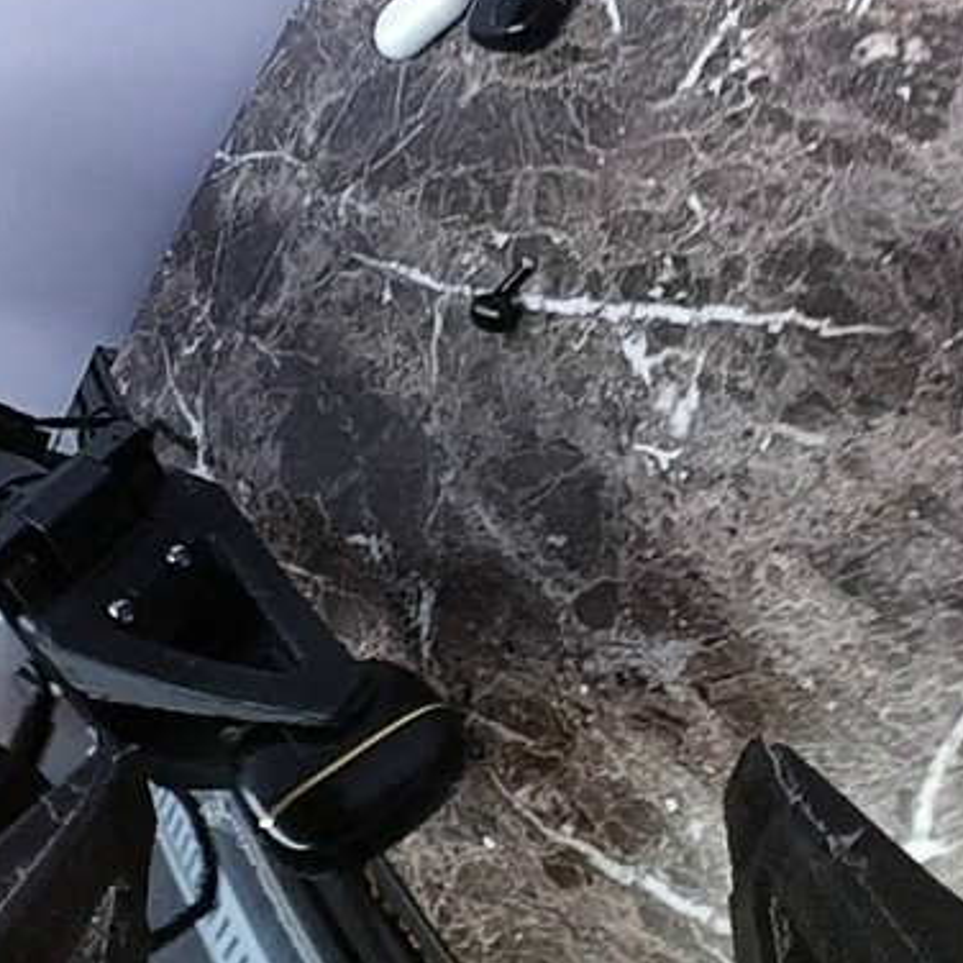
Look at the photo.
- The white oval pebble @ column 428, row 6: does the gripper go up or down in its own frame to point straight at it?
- Up.
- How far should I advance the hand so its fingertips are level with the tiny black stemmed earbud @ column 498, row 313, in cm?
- 24.4 cm.
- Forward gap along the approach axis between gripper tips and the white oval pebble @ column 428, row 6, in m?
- 0.413 m.
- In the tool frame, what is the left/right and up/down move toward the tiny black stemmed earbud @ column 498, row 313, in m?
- 0.022 m to the right; 0.041 m down.
